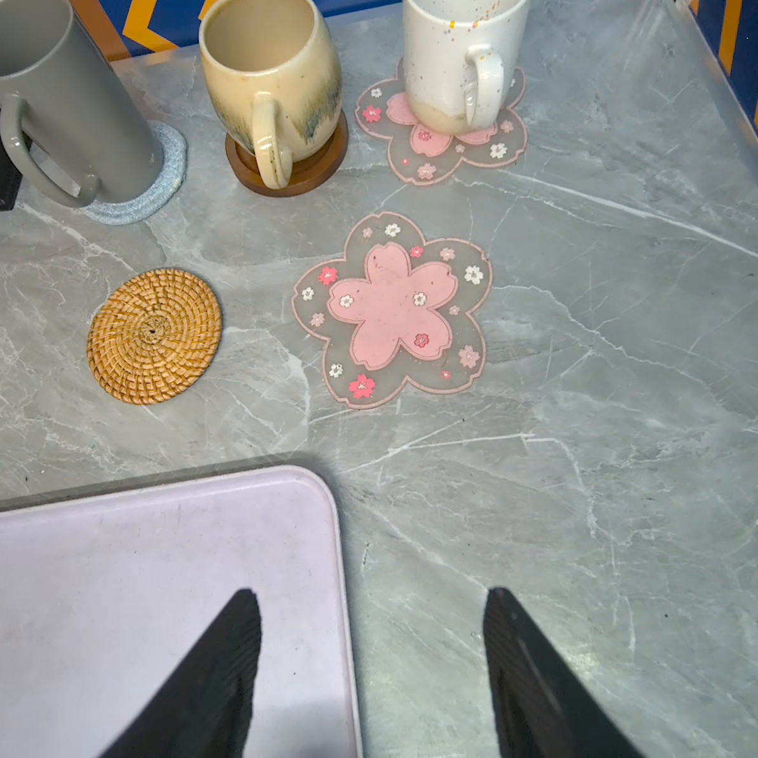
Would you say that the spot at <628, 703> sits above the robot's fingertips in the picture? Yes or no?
No.
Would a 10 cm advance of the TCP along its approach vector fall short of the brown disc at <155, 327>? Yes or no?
Yes.
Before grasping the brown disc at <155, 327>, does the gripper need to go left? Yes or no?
Yes.
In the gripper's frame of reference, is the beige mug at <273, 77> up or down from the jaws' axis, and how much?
12.4 cm up.
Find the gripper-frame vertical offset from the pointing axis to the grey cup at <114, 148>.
8.4 cm up.
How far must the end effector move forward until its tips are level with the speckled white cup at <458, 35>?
About 28.3 cm.
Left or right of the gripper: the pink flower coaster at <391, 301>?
Right.
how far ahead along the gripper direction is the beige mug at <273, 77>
About 27.2 cm.
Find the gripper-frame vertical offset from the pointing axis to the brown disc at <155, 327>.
3.4 cm down.
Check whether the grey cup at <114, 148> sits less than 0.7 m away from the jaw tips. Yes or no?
Yes.
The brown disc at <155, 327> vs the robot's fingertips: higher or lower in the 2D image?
Higher.
